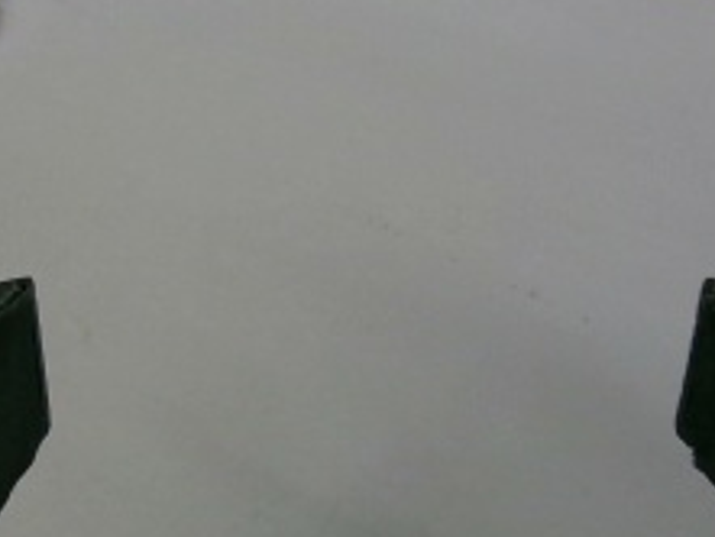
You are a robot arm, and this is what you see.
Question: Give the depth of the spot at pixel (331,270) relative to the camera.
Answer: Its depth is about 7.7 in.

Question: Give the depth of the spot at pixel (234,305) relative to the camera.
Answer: Its depth is about 7.3 in.

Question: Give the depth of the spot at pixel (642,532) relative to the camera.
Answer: Its depth is about 5.8 in.

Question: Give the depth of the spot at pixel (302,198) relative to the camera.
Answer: Its depth is about 8.5 in.

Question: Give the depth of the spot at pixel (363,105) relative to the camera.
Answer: Its depth is about 10.1 in.

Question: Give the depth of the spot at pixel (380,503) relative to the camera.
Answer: Its depth is about 5.9 in.

